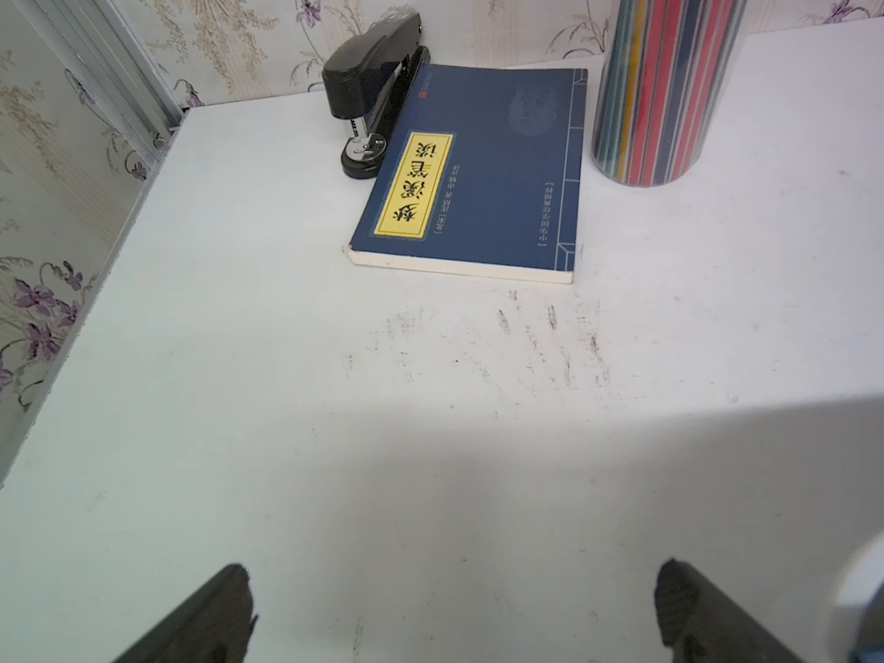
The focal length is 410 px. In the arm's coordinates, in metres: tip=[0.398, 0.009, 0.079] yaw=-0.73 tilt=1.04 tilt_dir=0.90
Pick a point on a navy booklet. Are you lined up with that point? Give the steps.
Navy booklet: at (472, 207)
Spot straight below the gripper: (484, 602)
Gap right in the picture ≈ 0.000 m
Gap up in the picture ≈ 0.192 m
Picture right, in the arm's axes = (cos(yaw), sin(yaw)) = (cos(-0.73), sin(-0.73)) = (0.745, -0.667)
Picture up, in the arm's axes = (-sin(yaw), cos(yaw)) = (0.667, 0.745)
Move = gap right × picture right + gap up × picture up = 0.000 × (0.745, -0.667) + 0.192 × (0.667, 0.745) = (0.128, 0.143) m
New position = tip + move = (0.398, 0.009) + (0.128, 0.143) = (0.526, 0.152) m
Distance to move = √(0.128² + 0.143²) = 0.192 m
Lined up (within 0.02 m)? 0.192 ≥ 0.02, so no
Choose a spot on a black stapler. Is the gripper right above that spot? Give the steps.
Black stapler: at (370, 70)
Spot straight below the gripper: (484, 602)
Gap right in the picture ≈ -0.057 m
Gap up in the picture ≈ 0.266 m
Picture right, in the arm's axes = (cos(yaw), sin(yaw)) = (cos(-0.73), sin(-0.73)) = (0.745, -0.667)
Picture up, in the arm's axes = (-sin(yaw), cos(yaw)) = (0.667, 0.745)
Move = gap right × picture right + gap up × picture up = -0.057 × (0.745, -0.667) + 0.266 × (0.667, 0.745) = (0.135, 0.236) m
New position = tip + move = (0.398, 0.009) + (0.135, 0.236) = (0.533, 0.245) m
Distance to move = √(0.135² + 0.236²) = 0.272 m
Lined up (within 0.02 m)? 0.272 ≥ 0.02, so no
